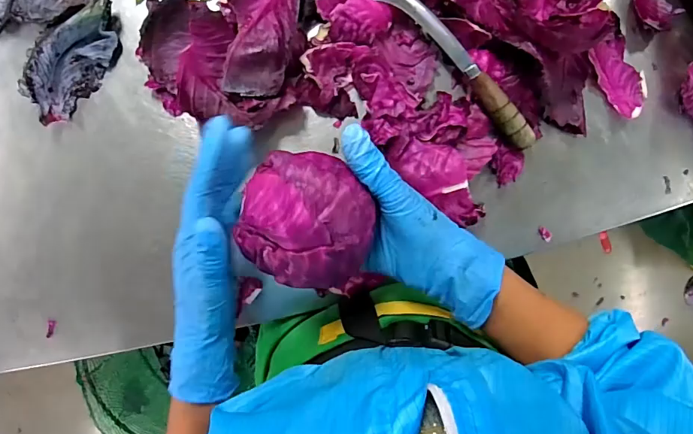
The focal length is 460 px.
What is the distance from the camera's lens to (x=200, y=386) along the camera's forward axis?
0.328 meters

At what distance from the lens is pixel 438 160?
0.402 meters

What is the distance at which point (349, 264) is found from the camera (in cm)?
29.7

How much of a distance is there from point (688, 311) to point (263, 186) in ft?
5.537

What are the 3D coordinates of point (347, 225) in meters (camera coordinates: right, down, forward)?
(0.000, 0.006, 0.289)

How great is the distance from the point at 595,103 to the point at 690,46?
211mm

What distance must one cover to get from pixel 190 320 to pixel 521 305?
0.814ft

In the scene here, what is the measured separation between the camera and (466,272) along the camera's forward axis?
1.028 ft

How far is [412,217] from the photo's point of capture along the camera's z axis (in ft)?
1.002

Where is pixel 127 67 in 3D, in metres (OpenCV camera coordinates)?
(-0.228, -0.159, 0.429)

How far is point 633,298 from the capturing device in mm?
1308

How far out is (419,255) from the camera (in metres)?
0.318

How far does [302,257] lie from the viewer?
28.3 cm

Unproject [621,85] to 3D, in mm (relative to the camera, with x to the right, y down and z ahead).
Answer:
(308, -149, 438)

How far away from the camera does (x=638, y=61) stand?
0.446 meters

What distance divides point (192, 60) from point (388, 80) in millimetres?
187
